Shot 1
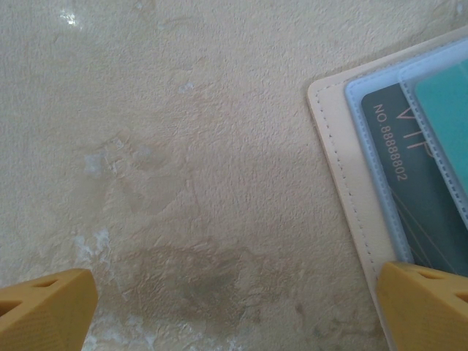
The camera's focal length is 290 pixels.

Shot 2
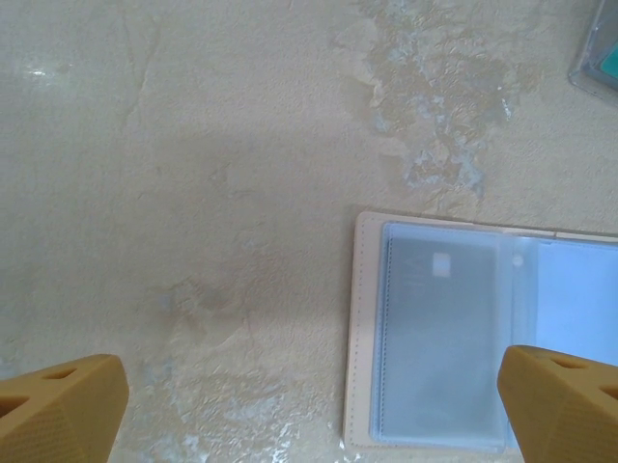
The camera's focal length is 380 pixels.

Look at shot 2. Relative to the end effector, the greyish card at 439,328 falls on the right.
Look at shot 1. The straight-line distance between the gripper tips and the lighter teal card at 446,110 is 3.4 inches.
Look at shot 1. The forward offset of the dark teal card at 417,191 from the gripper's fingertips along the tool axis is 0.5 inches.
